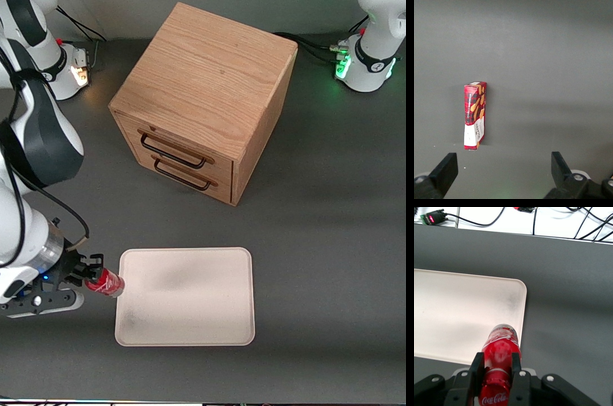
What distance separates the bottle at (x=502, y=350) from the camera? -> 17.5 cm
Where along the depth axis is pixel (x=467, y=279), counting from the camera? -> 47.3 cm
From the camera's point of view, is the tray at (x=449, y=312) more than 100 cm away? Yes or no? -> no
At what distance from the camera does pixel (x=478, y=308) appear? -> 47.4 cm
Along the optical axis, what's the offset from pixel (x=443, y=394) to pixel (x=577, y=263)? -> 38.8 cm
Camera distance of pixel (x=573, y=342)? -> 47.0 cm
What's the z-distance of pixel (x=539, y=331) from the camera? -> 47.2 cm
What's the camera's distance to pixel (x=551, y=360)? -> 47.3 cm
